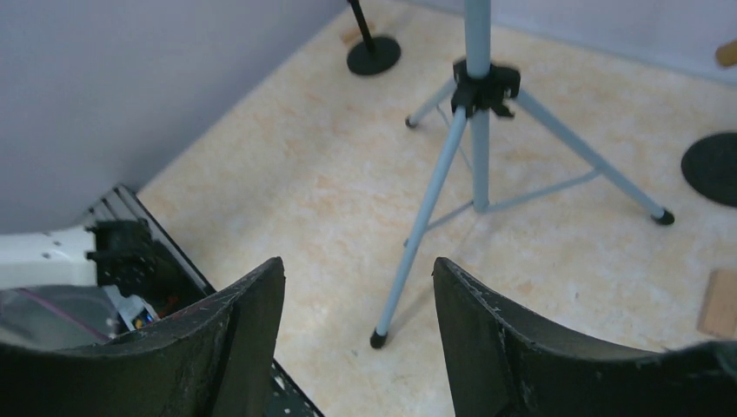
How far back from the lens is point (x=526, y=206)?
0.524m
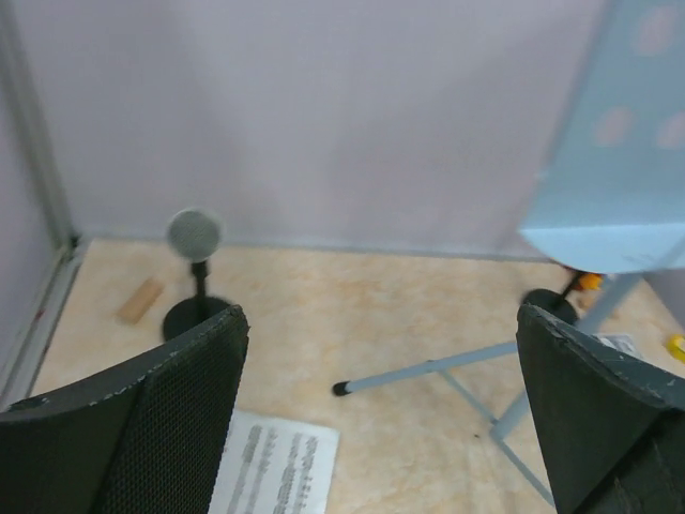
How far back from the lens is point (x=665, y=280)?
0.989m
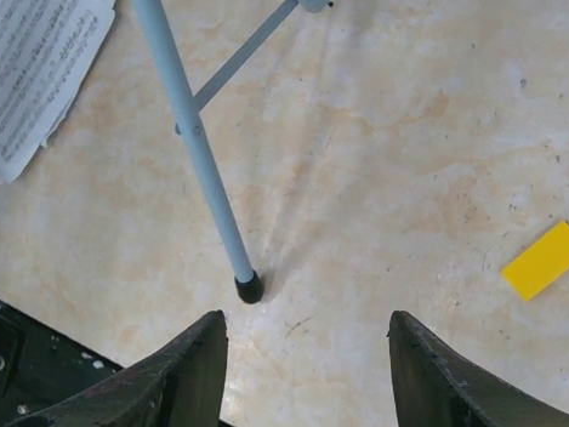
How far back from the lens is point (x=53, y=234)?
0.528m
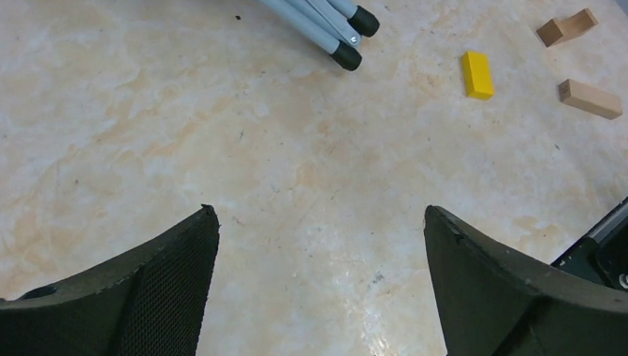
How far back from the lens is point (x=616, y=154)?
0.449m
